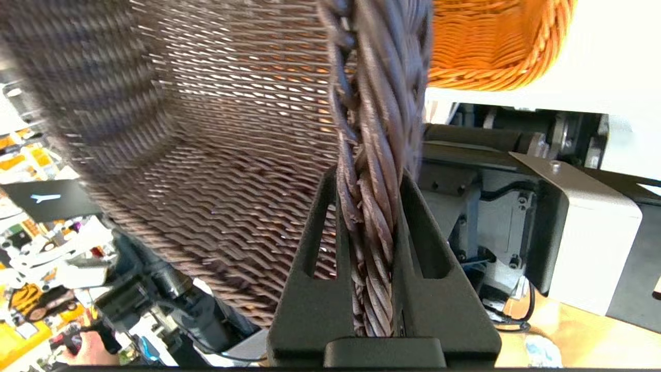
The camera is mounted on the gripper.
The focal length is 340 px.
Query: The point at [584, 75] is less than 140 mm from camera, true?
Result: no
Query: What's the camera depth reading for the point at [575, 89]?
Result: The scene depth at the point at [575, 89] is 269 mm.
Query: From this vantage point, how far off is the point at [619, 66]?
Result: The point at [619, 66] sits 250 mm from the camera.
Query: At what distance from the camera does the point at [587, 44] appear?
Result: The distance between the camera and the point at [587, 44] comes out to 253 mm.
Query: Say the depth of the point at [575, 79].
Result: The photo places the point at [575, 79] at a depth of 266 mm.
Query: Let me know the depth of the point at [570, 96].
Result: From where the picture was taken, the point at [570, 96] is about 273 mm away.
